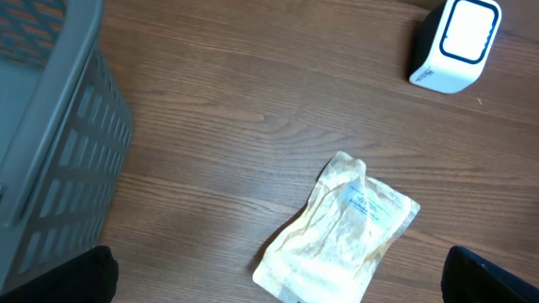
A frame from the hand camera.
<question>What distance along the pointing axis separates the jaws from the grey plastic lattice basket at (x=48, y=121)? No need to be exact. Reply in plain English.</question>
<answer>That'd be 8 centimeters.</answer>
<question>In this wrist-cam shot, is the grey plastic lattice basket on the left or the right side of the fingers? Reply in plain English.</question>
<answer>Left!</answer>
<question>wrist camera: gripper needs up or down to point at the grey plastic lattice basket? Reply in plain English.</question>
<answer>Camera frame says up.</answer>
